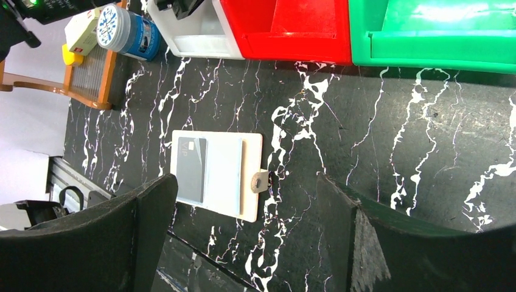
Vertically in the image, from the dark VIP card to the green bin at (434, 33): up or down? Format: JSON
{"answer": "up"}

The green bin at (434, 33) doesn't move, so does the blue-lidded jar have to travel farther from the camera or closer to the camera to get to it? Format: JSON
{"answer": "closer"}

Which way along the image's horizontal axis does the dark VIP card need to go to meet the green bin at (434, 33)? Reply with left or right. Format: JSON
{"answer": "right"}

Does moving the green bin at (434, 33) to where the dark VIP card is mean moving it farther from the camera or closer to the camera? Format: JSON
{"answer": "farther"}

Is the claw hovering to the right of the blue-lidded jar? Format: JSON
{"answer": true}

